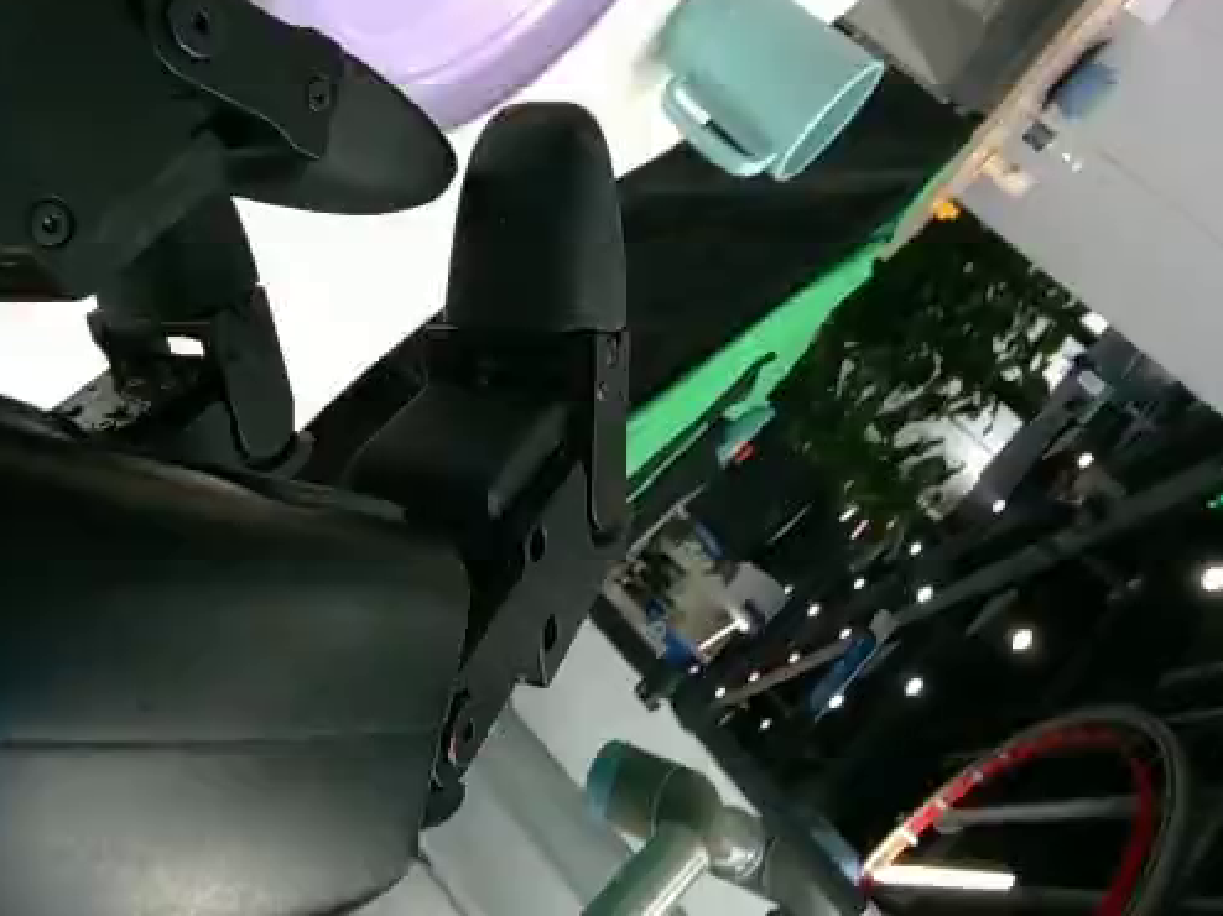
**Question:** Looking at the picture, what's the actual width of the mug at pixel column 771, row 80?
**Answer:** About 4.3 in, judging by the image.

